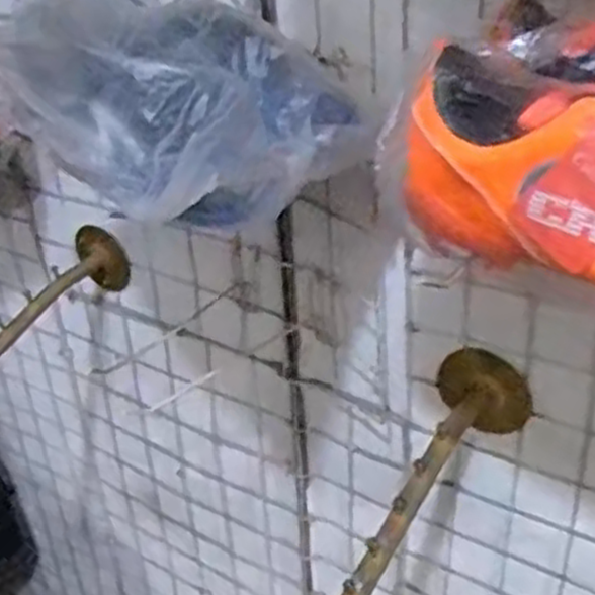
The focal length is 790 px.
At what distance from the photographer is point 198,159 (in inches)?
15.09

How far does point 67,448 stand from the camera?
1.07 m

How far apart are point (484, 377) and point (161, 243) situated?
1.078 ft

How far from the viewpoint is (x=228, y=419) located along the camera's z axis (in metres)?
0.82

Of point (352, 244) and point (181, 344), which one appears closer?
point (352, 244)

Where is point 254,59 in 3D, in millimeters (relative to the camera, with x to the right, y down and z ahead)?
(-25, -138, 461)

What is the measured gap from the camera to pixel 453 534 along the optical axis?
72.9 centimetres

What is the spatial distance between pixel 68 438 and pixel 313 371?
48.4 cm

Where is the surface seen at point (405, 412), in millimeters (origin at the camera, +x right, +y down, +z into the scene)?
(92, 98, 684)

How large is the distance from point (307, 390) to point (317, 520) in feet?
0.57

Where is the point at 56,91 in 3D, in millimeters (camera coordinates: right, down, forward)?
(-137, -117, 445)

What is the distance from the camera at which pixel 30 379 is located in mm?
1010

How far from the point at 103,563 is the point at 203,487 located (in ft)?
1.17

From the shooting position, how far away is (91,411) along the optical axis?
100.1cm

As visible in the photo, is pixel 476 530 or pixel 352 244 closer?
pixel 352 244

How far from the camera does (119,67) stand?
0.41m

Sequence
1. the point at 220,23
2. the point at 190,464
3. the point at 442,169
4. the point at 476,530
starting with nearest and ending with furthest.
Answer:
the point at 442,169, the point at 220,23, the point at 476,530, the point at 190,464

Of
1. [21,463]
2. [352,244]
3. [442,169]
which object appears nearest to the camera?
[442,169]

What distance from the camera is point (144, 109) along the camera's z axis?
1.367 ft

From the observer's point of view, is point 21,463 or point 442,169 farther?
point 21,463

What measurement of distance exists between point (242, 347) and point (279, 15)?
12.44 inches

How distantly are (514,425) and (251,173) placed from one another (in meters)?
0.35

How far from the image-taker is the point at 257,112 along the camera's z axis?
1.427 ft
